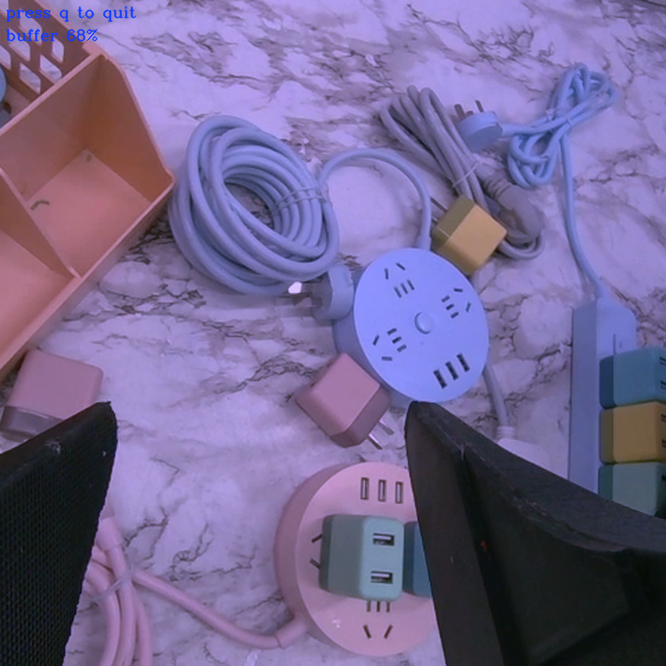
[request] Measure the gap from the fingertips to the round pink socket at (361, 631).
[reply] about 24 centimeters
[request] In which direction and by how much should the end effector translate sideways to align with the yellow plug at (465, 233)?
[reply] 14 centimeters to the right
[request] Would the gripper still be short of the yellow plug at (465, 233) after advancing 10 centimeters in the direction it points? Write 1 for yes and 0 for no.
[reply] 1
